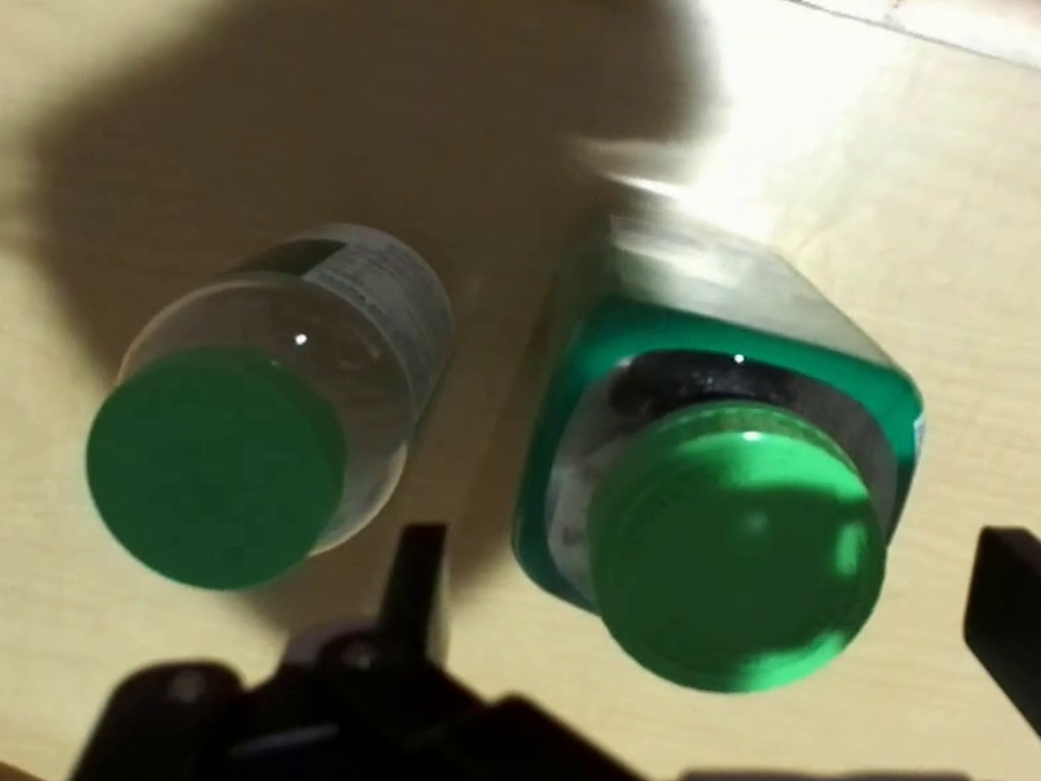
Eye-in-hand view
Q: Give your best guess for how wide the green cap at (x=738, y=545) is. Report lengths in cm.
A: 5cm
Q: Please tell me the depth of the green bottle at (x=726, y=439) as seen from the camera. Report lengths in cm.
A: About 17cm from the camera.
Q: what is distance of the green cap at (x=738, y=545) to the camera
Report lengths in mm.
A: Depth: 172mm.
